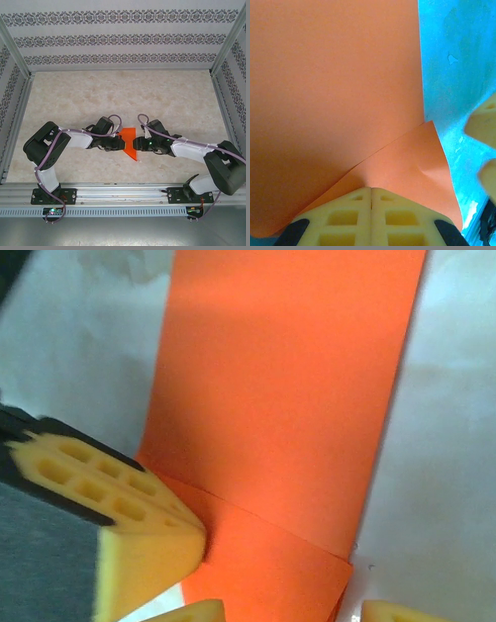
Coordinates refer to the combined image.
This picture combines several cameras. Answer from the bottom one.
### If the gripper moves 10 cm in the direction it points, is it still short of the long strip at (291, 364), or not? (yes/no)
No

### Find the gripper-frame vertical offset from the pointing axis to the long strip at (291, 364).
4.8 cm up

